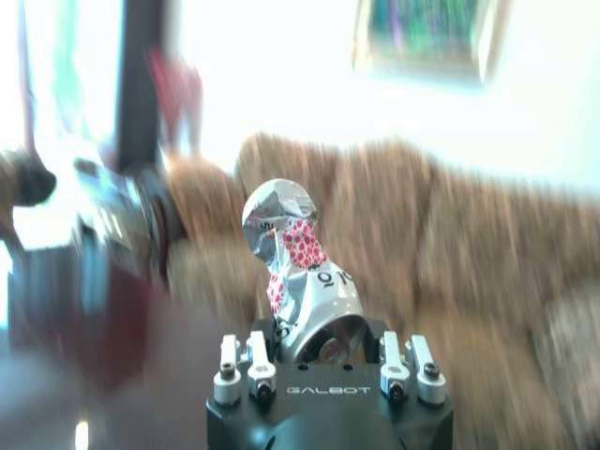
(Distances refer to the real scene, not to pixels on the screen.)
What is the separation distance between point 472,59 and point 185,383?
1432 millimetres

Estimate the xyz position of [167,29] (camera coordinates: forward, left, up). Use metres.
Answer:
(2.253, 1.005, 1.104)

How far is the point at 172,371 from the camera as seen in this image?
53.9 cm

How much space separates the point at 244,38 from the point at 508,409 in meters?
1.892

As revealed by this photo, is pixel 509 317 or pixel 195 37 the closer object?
pixel 509 317

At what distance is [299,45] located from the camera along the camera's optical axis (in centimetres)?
171.0

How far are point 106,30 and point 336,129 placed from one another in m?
1.672

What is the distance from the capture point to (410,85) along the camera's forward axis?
1.441m

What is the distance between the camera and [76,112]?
2.230 meters

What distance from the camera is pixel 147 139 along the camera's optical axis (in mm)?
2345

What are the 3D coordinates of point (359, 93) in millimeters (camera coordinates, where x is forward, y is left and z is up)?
(1557, -289, 517)

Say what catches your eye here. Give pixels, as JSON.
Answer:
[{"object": "silver-white wrapper", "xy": [294, 273]}]

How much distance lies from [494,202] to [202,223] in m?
1.185

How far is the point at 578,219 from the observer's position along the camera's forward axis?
3.368 ft

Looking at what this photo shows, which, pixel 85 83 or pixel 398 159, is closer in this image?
pixel 398 159

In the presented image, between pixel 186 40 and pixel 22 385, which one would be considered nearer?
pixel 22 385

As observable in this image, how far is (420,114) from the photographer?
1425mm

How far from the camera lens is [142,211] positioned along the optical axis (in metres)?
1.282
